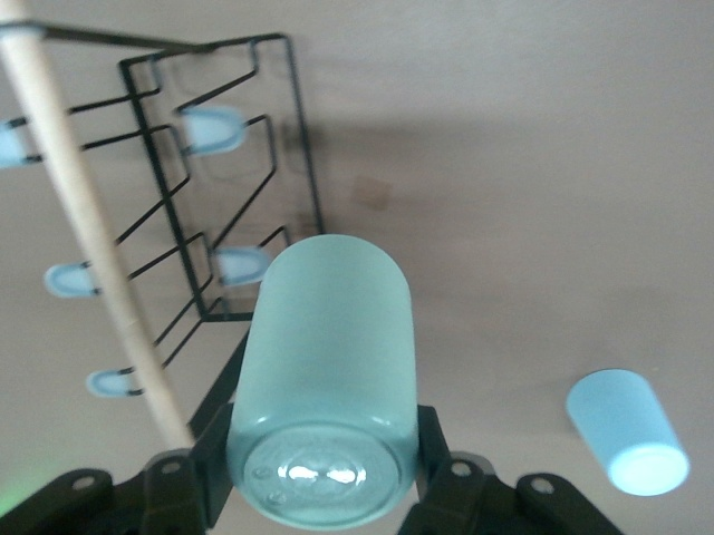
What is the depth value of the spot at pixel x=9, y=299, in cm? 43.7
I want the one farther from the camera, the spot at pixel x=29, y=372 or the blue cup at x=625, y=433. spot at pixel x=29, y=372
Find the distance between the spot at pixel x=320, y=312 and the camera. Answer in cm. 14.8
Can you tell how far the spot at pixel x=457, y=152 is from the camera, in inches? 13.0
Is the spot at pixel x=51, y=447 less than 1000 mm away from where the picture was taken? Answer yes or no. Yes.
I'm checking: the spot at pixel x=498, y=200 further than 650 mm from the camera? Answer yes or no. No.
